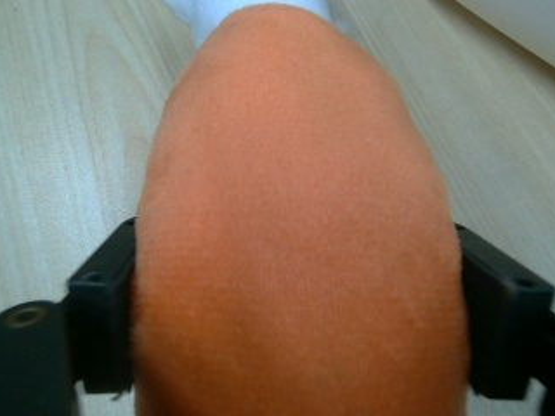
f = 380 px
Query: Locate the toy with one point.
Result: column 292, row 200
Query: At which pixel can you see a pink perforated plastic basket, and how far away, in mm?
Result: Not visible
